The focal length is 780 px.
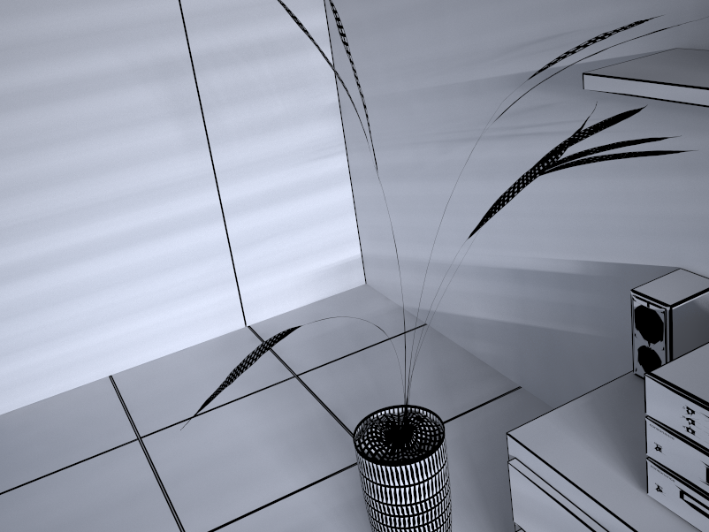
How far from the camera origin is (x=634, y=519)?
1513 mm

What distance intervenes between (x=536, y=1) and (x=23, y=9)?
1775 millimetres

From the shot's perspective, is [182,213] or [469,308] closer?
[469,308]

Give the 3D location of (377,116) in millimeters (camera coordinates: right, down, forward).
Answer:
(94, -597, 3066)

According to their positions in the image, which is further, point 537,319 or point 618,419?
point 537,319

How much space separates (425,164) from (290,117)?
72 cm

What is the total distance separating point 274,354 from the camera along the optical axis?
10.5 ft

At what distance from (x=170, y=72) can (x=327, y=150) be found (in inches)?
30.2

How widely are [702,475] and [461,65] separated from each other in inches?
58.2

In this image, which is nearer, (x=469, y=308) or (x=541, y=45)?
(x=541, y=45)

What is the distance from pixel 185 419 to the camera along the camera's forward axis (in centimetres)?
287

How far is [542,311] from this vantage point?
2.49 metres

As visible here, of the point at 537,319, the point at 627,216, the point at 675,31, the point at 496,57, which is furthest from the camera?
the point at 537,319

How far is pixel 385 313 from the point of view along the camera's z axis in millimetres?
3391

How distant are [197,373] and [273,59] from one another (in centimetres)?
130

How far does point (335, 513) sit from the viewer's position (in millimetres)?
2314

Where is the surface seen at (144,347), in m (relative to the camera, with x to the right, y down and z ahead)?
(-0.87, 0.33, 3.27)

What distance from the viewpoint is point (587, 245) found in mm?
2192

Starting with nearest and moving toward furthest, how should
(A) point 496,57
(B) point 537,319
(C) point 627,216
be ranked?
(C) point 627,216 → (A) point 496,57 → (B) point 537,319

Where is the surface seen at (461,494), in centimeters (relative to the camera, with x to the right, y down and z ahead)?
(31, 65, 231)

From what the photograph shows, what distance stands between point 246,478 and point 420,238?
3.68ft

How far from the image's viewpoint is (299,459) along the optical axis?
257cm

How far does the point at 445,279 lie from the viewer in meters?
2.99
